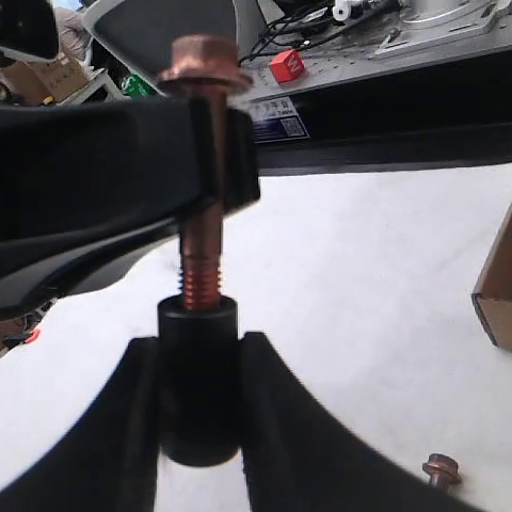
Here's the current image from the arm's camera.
Input: distance from camera to the cardboard box @ (504, 292)?
A: 319 mm B: 219 mm C: 104 mm D: 151 mm
Output: A: 319 mm
Input: For a 33 mm opening, is the copper bolt @ (442, 468) narrow enough?
A: Yes B: No
Output: A: Yes
Input: What's the depth of the copper bolt @ (442, 468) in this frame?
A: 280 mm B: 150 mm
Output: A: 280 mm
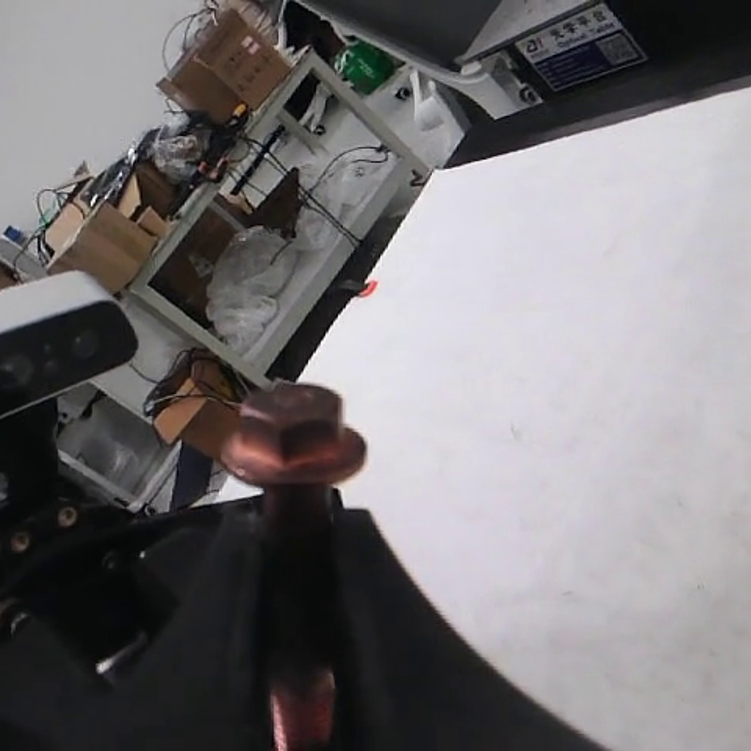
Input: distance from camera to the box @ (232, 66)?
A: 3508 mm B: 2175 mm C: 5660 mm
Output: B: 2175 mm
Input: For a 400 mm opening, is the box @ (232, 66) narrow enough?
A: Yes B: No
Output: A: Yes
